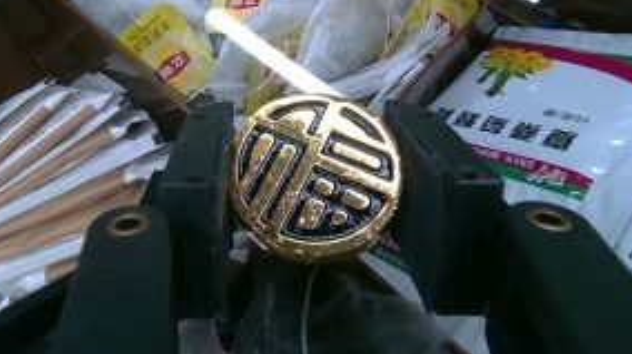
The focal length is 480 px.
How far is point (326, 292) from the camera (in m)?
0.106
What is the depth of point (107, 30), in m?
0.172
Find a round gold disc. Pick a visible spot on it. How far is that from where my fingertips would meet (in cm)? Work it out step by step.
Where the fingertips would meet: at (304, 141), depth: about 11.2 cm
Round gold disc: at (312, 161), depth: about 8.7 cm
Forward = object depth - fingertip depth = 8.7 - 11.2 = -2.5 cm
Right of the fingertips: about -0.1 cm
Down from the fingertips: about 0.2 cm
Total distance = sqrt(forward^2 + right^2 + down^2) = sqrt((-2.5)^2 + (-0.1)^2 + 0.2^2) = 2.5 cm
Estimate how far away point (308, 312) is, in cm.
10.4
